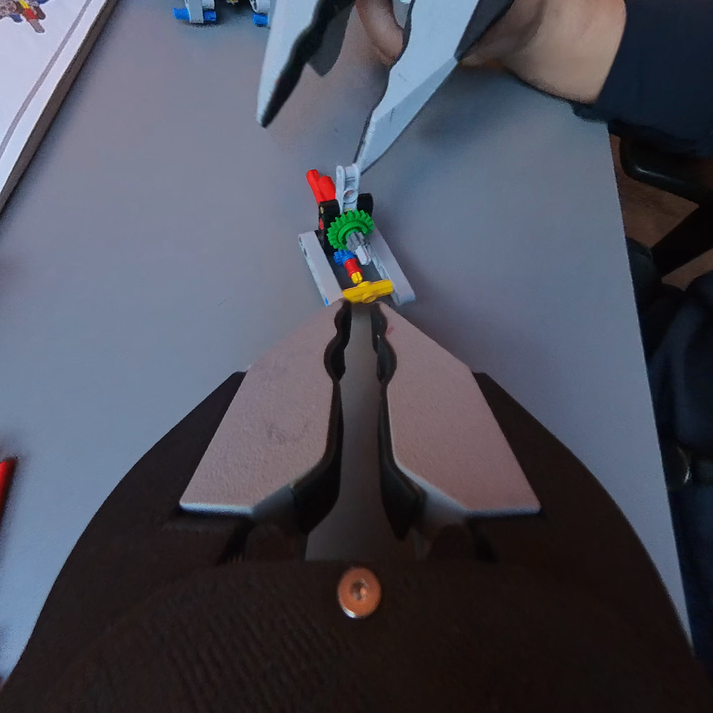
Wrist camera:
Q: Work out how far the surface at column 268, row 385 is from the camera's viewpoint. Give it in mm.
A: 92 millimeters
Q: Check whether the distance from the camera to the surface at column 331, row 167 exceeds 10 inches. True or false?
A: false
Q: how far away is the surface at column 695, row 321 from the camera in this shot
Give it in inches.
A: 10.0 inches
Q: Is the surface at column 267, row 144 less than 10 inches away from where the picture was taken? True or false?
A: true
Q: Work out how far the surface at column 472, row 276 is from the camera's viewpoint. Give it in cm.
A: 20.3 centimeters
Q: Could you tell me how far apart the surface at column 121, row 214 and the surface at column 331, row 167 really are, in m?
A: 0.111 meters
